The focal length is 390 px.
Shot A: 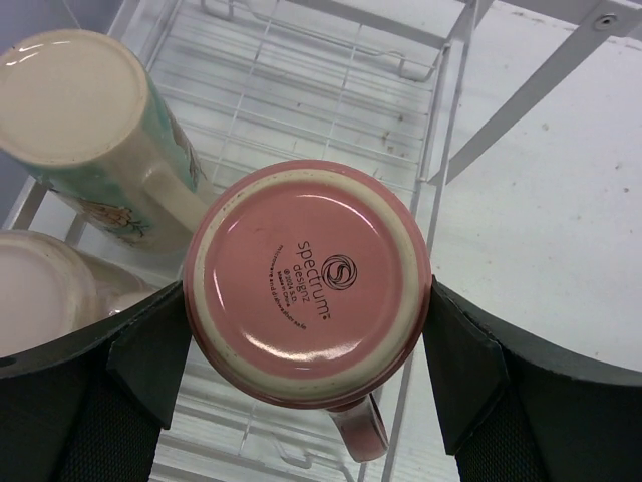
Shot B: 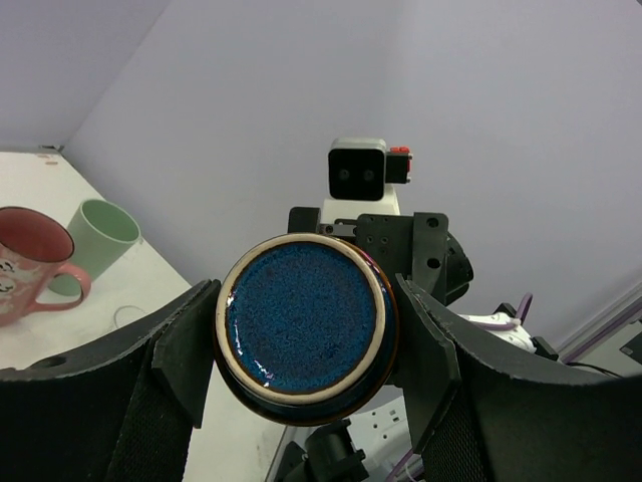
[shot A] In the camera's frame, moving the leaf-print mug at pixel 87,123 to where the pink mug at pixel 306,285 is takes 10cm right, 7cm down and 5cm back.
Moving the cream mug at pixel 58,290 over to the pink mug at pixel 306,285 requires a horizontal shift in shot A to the right.
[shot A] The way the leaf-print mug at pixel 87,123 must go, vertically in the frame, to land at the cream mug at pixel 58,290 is down.
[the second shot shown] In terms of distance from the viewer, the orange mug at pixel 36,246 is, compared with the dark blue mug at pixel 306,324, farther.
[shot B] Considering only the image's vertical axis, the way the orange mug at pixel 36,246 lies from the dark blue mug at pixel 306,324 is up.
